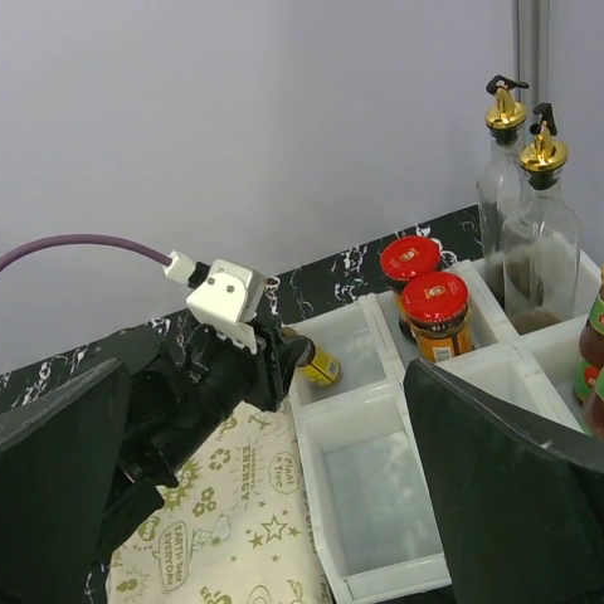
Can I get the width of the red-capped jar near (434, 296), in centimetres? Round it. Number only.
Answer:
6
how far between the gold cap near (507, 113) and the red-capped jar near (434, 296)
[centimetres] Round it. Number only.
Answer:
18
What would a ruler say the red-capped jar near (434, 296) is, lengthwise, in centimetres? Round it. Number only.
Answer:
9
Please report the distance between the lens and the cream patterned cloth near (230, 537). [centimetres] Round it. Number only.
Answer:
51
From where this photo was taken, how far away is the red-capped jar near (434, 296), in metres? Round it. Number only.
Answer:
0.50
